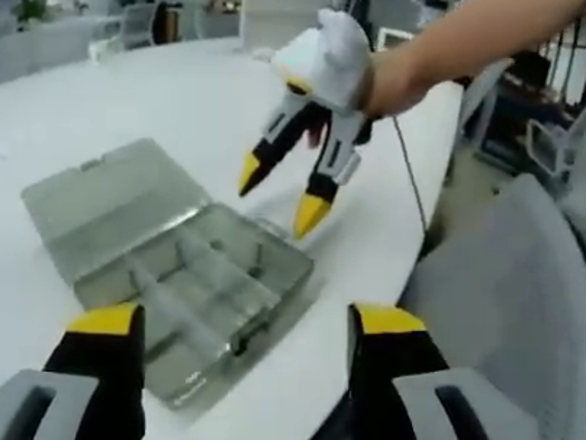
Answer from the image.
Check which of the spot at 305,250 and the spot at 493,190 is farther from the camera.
spot at 493,190
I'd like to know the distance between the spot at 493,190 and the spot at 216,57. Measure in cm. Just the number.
234
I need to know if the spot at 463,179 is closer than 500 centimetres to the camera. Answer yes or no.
Yes.
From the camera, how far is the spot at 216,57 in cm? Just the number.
99
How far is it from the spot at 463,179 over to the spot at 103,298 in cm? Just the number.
257
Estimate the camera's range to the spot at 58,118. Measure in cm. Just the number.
47
